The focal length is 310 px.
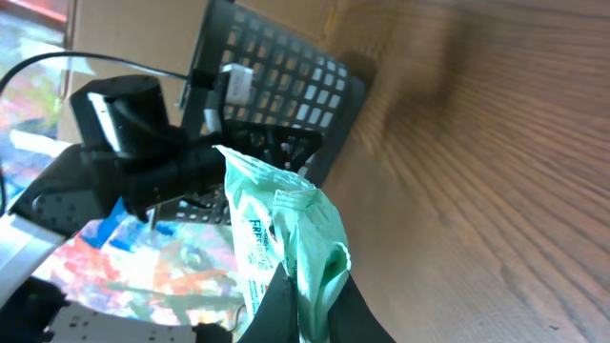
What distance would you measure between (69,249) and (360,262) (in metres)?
1.040

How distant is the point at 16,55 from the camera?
2.385ft

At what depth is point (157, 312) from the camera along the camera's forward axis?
3.910 ft

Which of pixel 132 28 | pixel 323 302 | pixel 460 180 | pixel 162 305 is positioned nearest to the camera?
pixel 323 302

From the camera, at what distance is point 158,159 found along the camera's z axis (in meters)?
0.298

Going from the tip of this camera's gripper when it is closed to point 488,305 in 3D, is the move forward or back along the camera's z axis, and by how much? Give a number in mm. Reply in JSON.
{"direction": "forward", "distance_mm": 145}

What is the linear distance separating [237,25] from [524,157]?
366 millimetres

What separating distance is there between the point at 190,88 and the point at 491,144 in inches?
13.66

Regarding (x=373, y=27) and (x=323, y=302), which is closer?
(x=323, y=302)

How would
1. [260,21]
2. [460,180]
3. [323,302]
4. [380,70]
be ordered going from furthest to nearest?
[380,70], [260,21], [460,180], [323,302]

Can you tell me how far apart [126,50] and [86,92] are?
2.013 feet

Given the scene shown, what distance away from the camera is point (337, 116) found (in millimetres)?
514

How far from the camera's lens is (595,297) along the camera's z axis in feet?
0.600

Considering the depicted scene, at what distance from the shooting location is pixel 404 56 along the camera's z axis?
1.452ft

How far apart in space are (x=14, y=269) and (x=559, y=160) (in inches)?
20.04

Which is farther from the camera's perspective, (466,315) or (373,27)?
(373,27)

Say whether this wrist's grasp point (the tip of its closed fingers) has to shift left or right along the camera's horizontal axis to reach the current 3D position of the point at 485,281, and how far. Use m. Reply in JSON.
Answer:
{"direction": "right", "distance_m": 0.147}

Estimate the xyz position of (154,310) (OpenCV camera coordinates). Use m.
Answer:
(-0.568, 0.540, 1.183)

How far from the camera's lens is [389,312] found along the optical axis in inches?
13.28

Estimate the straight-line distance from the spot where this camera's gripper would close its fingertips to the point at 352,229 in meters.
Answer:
0.368

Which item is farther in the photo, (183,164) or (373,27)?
(373,27)

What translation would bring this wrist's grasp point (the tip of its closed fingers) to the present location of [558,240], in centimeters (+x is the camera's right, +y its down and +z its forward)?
(17.4, 1.3, 11.3)

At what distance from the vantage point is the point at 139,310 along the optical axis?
1.170 meters

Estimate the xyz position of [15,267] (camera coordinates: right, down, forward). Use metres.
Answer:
(-0.300, 0.102, 0.321)

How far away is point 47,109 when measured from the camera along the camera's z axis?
80.8cm

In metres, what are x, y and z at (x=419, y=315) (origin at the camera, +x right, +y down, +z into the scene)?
(0.114, 0.142, 0.299)

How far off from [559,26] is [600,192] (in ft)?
0.458
